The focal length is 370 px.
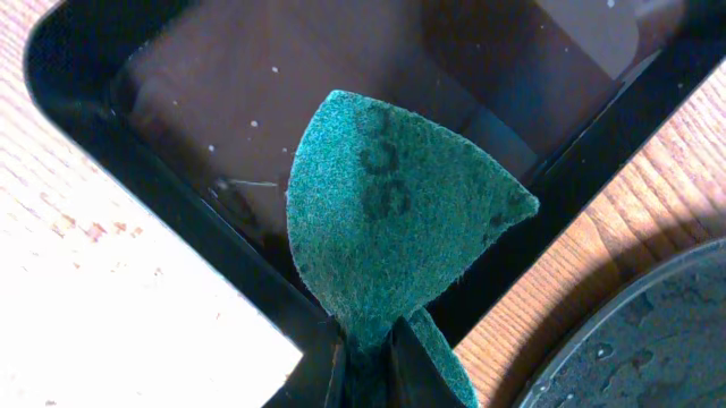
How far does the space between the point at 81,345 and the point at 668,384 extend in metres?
0.31

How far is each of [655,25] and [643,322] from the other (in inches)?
6.35

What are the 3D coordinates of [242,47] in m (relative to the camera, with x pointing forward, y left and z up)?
(0.165, 0.056, 0.071)

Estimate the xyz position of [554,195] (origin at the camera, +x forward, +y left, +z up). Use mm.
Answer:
(172, -88, 4)

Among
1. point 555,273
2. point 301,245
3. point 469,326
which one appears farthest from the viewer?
point 555,273

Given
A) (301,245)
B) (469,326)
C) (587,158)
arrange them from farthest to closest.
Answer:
1. (587,158)
2. (469,326)
3. (301,245)

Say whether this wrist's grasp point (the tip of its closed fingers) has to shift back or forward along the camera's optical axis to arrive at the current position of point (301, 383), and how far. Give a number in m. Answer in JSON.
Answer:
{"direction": "back", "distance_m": 0.034}

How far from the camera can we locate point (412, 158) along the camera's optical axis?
0.297ft

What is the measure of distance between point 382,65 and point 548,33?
0.09 metres

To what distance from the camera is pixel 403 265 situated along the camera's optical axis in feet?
0.28

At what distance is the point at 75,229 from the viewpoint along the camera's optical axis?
162 millimetres

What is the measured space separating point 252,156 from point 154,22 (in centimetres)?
6.8

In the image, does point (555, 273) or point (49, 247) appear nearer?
point (49, 247)

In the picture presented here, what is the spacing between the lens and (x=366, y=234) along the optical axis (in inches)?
3.38

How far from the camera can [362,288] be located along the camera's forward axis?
0.271 ft

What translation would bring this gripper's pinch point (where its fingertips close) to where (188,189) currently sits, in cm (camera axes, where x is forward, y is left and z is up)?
(6.8, 7.8, 4.0)

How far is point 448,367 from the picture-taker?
0.09m

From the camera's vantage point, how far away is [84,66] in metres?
0.14

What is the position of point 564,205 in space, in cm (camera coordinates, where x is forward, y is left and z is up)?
(16.1, -8.7, 0.0)

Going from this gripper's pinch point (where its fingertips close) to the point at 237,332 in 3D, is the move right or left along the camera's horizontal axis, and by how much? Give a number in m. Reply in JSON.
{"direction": "left", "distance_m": 0.061}

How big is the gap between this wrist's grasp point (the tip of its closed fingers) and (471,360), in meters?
0.12

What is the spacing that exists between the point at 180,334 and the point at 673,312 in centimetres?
26.4

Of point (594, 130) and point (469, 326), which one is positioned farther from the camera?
point (594, 130)

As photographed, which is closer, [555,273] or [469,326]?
[469,326]

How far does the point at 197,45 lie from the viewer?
16.2cm

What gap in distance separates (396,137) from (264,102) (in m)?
0.10

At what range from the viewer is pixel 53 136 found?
159 millimetres
